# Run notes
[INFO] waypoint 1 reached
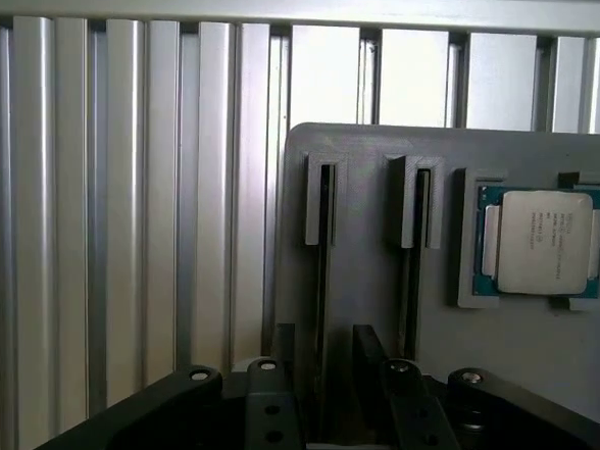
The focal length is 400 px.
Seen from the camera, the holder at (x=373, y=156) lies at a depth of 17.4 centimeters.
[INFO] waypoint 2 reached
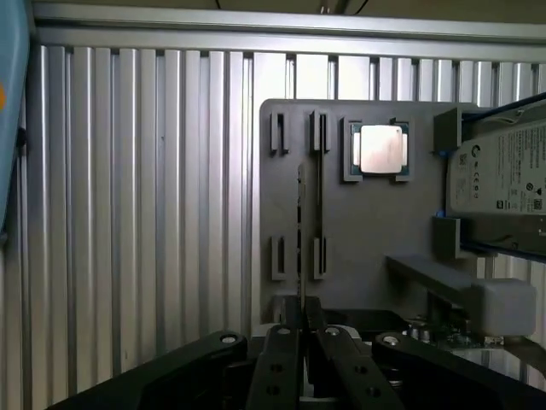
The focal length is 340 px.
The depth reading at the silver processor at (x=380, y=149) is 29.4 centimeters.
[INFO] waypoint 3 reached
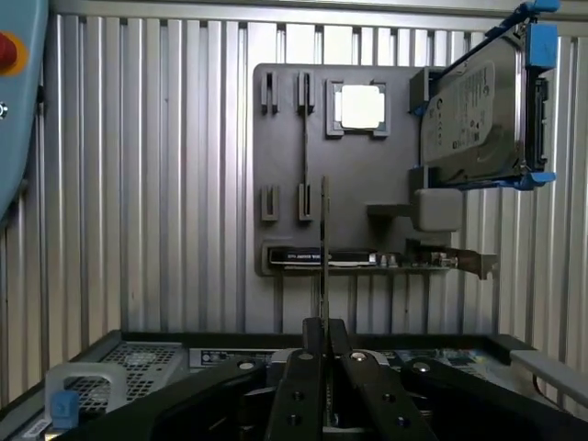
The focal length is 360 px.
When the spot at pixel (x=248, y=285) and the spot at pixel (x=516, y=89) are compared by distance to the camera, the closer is the spot at pixel (x=516, y=89).
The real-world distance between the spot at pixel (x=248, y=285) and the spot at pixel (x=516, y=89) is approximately 28.3 centimeters.
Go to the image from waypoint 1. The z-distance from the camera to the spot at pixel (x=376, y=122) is 18.2 centimeters.
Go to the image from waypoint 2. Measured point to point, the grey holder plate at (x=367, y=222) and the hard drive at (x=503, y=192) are 10.8 centimeters apart.
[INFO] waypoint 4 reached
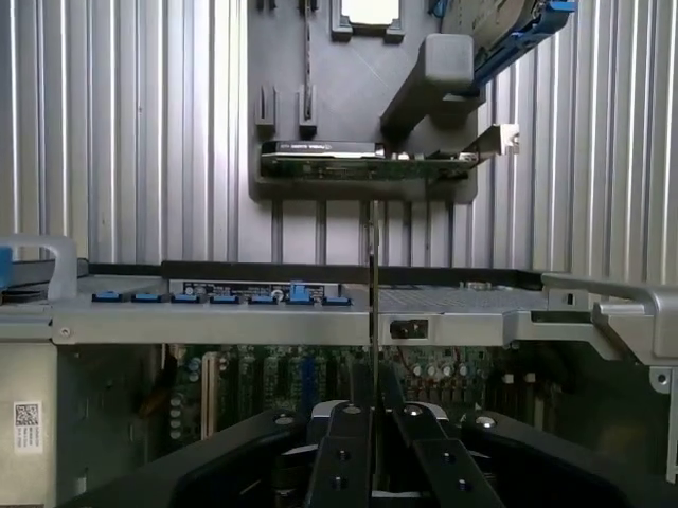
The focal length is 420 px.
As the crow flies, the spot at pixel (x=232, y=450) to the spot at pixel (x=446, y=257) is 32.5 centimeters.
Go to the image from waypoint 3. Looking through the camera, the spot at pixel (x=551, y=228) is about 39.4 centimeters away.
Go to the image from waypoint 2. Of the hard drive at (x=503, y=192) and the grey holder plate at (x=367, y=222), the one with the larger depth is the grey holder plate.
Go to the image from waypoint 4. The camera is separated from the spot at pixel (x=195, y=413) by 35.2 centimeters.
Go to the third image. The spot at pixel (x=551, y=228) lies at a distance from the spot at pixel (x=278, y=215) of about 30.1 centimeters.
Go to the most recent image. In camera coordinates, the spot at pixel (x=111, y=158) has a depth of 35.9 centimeters.
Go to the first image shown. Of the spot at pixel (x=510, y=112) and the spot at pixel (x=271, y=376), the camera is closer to the spot at pixel (x=271, y=376).
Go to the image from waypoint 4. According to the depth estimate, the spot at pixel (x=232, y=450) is 8.8 centimeters from the camera.
